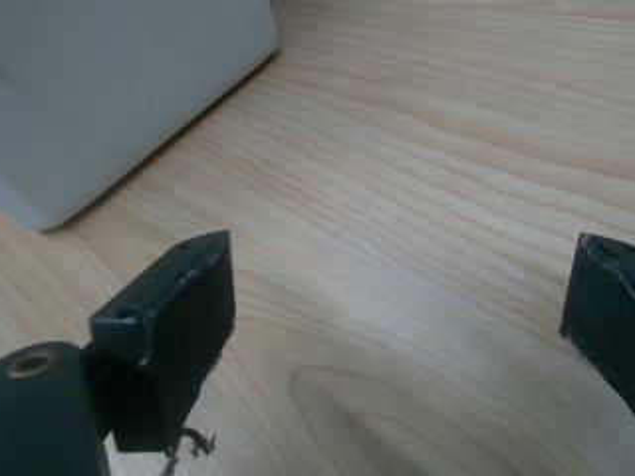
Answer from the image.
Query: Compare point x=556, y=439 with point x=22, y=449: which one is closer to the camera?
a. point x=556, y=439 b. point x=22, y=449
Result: b
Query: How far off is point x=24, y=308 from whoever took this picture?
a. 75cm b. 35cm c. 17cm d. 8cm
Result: c
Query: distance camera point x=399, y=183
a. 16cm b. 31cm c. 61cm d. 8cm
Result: a
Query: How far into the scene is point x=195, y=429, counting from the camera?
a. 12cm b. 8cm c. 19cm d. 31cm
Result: a
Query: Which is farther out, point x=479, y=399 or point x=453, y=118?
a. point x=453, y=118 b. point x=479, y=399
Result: a
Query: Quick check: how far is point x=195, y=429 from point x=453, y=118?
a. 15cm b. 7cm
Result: a
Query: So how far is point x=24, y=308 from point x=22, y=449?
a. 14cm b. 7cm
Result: a
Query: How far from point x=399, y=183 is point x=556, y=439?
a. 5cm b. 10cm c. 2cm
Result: b
